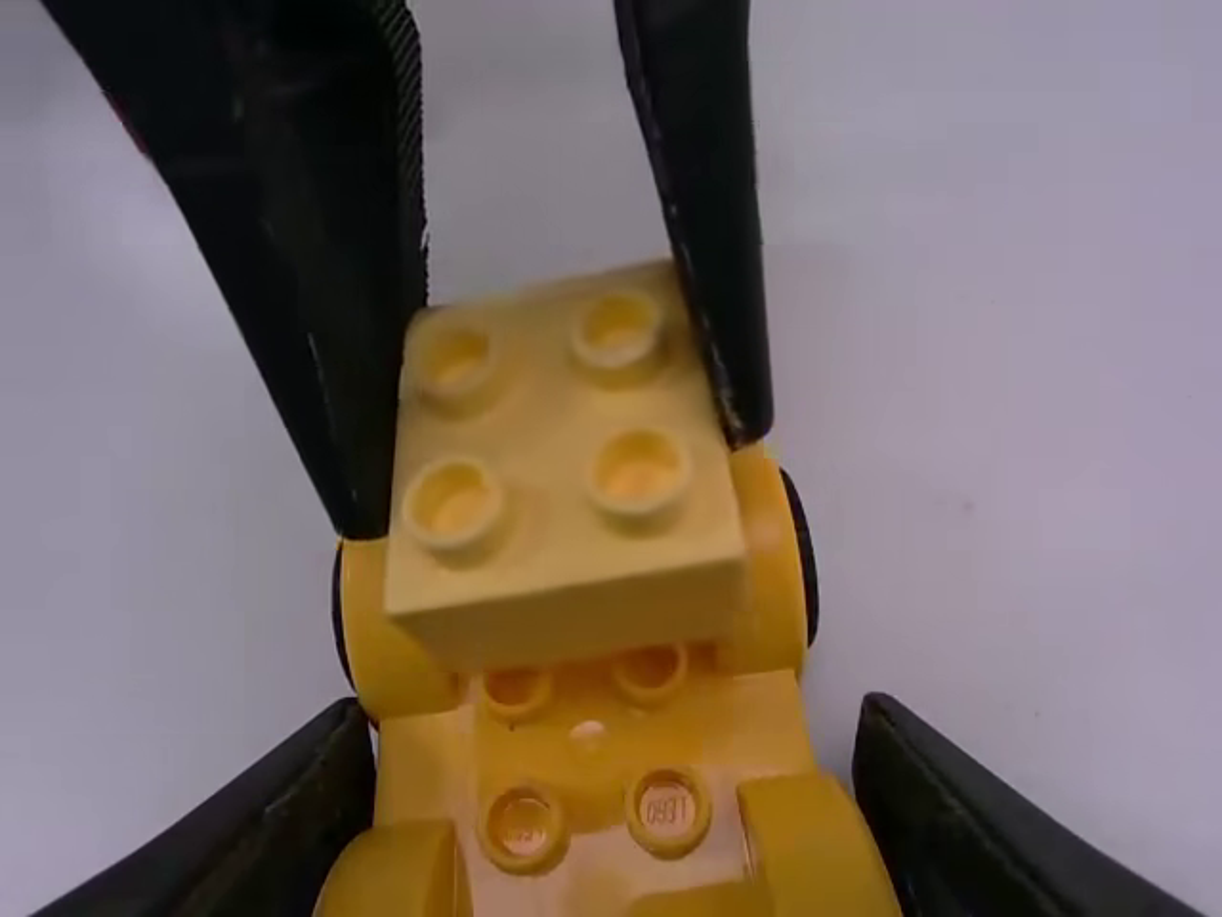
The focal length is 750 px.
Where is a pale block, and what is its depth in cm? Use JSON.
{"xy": [556, 430], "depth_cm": 7.7}
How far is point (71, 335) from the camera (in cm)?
16.7
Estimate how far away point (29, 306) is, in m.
0.173
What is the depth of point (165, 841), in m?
0.061
